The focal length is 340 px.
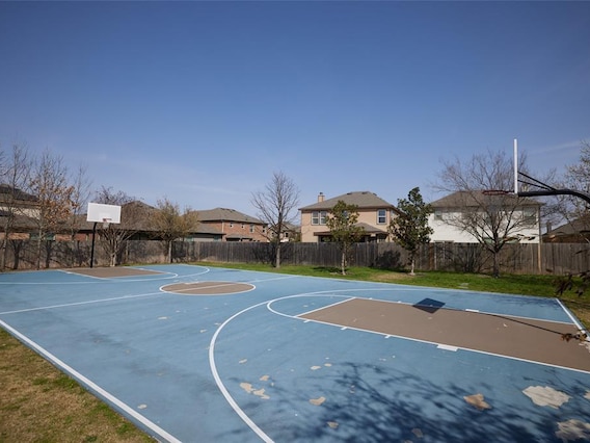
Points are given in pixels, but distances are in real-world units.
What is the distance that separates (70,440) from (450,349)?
7.48 meters

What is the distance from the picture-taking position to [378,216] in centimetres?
3723

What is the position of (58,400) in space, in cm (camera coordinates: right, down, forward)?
(-381, 289, 557)

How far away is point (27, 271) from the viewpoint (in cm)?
2418

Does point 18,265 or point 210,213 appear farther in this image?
point 210,213

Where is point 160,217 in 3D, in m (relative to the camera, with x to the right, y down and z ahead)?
(-13.85, -0.35, 35.52)

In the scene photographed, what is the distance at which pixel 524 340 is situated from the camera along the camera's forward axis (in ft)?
29.2

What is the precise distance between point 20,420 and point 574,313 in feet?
51.8

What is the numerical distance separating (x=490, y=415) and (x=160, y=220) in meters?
34.7

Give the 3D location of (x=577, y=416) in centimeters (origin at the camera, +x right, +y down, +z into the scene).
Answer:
(427, 295, 519)

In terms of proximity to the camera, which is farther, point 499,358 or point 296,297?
point 296,297

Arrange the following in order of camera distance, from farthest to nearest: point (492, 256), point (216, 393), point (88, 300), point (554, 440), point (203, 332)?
point (492, 256)
point (88, 300)
point (203, 332)
point (216, 393)
point (554, 440)

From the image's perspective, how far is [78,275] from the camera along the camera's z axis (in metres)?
22.6

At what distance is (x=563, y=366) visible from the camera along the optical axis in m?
7.17

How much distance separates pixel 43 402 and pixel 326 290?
12942 mm

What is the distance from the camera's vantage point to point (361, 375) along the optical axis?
6.49 m

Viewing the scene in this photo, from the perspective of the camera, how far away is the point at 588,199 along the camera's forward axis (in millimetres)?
7927

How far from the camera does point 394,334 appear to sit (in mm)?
9286

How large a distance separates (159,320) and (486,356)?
28.9 feet

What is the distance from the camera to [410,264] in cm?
2647

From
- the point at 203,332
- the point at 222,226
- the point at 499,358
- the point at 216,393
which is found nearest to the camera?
the point at 216,393

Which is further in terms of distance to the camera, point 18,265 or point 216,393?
point 18,265

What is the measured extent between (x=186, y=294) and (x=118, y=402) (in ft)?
32.4
